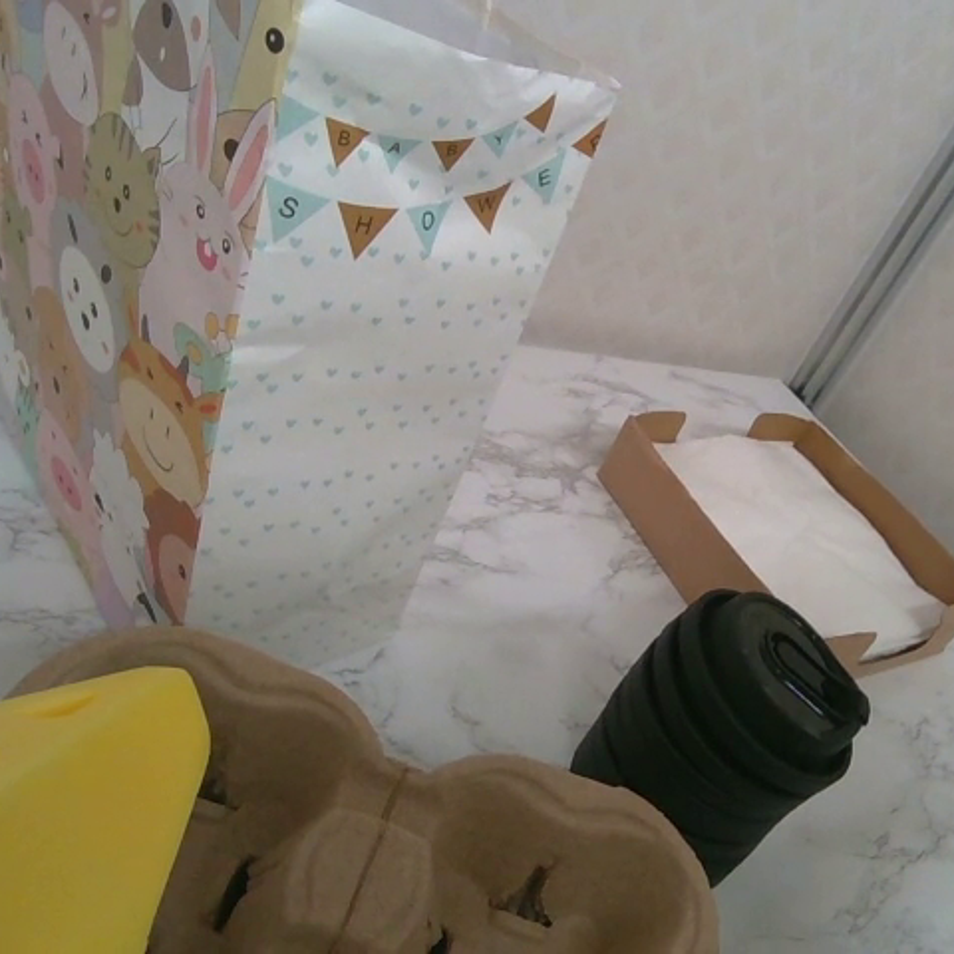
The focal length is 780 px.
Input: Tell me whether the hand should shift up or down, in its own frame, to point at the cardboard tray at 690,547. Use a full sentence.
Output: In the gripper's own frame, the vertical direction toward the cardboard tray at 690,547 is down.
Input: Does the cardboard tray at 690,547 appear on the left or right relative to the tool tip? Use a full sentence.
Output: For alignment with the cardboard tray at 690,547, the direction of travel is right.
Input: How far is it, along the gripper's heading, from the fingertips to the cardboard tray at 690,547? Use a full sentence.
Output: Counting only the direction the gripper points, the cardboard tray at 690,547 is ahead of the jaw tips by 13.3 in.
